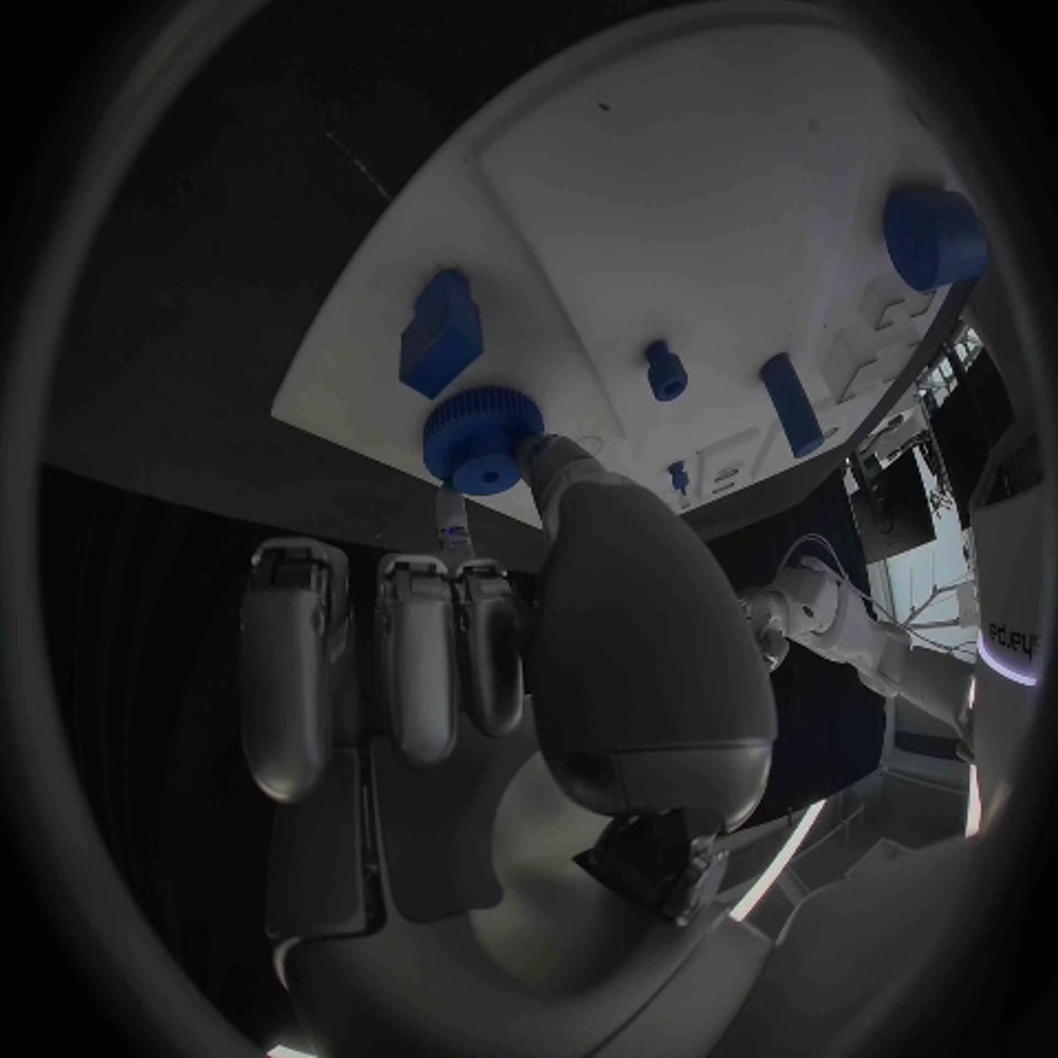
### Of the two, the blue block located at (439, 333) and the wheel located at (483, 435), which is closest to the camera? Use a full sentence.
Measured from the camera, the closer of the blue block located at (439, 333) and the wheel located at (483, 435) is the blue block.

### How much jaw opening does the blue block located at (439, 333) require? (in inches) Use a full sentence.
A grasp on the blue block located at (439, 333) requires a jaw opening of about 1.0 in.

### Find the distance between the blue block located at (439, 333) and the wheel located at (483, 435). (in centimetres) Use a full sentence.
The estimated distance from the wheel located at (483, 435) to the blue block located at (439, 333) is 5.9 cm.

